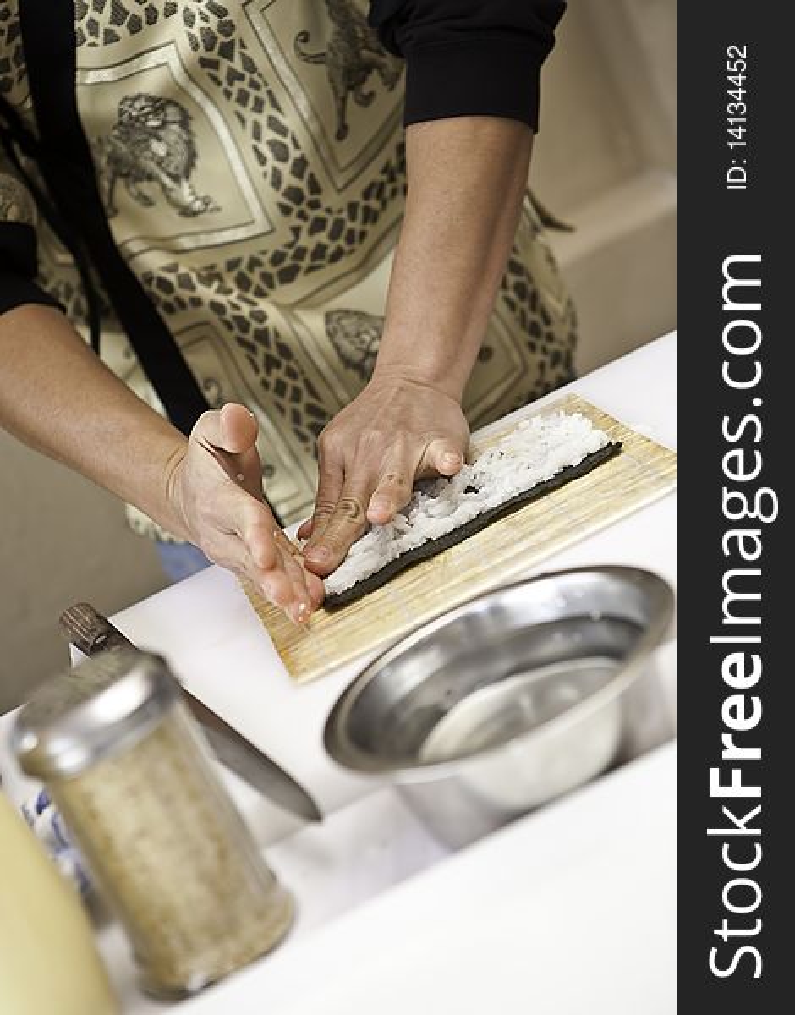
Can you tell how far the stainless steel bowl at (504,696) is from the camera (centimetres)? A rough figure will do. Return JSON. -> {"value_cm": 114}
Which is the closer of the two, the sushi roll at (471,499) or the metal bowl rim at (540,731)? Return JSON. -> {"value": "metal bowl rim"}
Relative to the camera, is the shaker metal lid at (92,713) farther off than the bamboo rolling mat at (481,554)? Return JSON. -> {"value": false}
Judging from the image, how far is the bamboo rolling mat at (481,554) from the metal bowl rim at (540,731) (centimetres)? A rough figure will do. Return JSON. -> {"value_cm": 33}
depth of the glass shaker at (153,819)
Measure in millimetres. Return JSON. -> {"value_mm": 1012}
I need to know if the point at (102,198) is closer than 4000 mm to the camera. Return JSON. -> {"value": true}
